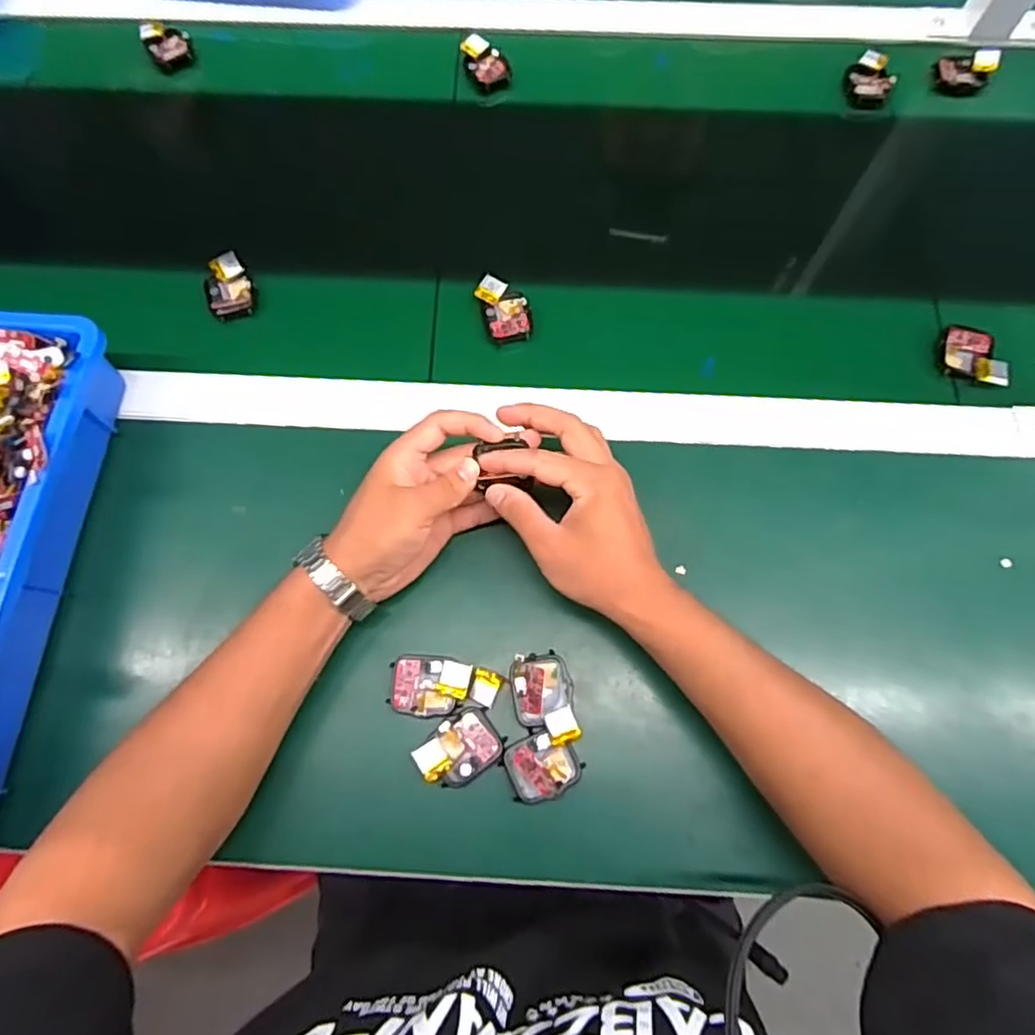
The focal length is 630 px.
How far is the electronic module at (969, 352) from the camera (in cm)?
48.8
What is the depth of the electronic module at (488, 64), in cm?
59.3
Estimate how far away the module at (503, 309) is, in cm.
50.3
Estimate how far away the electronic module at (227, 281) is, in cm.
51.3
